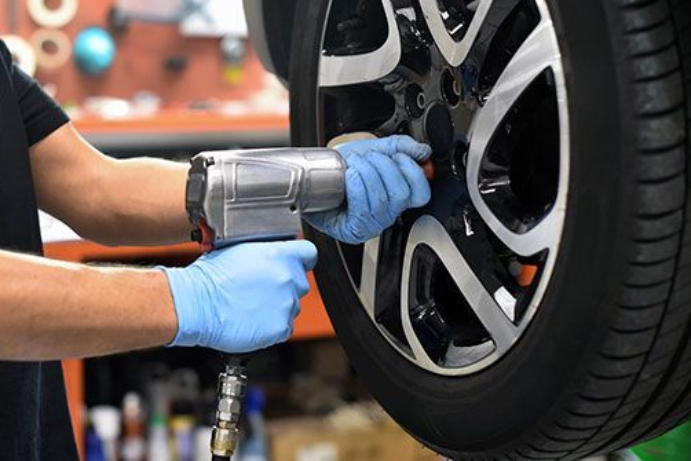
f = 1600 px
What's the z-distance of the blue nitrile glove at pixel (241, 295) from the camera in m? Roughly is fine. Answer in JSON.
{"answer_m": 1.3}

Give the depth of the spot at pixel (413, 117) relative to the camera. [m] Roughly is fine. Answer in JSON.
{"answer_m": 1.4}

What's the camera-distance offset of the spot at pixel (105, 227) beyond the spot at pixel (496, 258) in m? Roughly is fine. Answer in JSON.
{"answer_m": 0.3}

Could you work out the distance between the blue nitrile glove at pixel (241, 295) and the spot at pixel (105, 227) in m? Roughly is fine. Answer in JSON.
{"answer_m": 0.4}

Straight-line distance, the spot at pixel (496, 258) to the spot at pixel (169, 219) in m? Roughly is fine. Answer in JSON.
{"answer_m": 0.4}

What's the camera depth reading for the spot at pixel (169, 219) in m? Roughly is fine. Answer in JSON.
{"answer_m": 1.6}

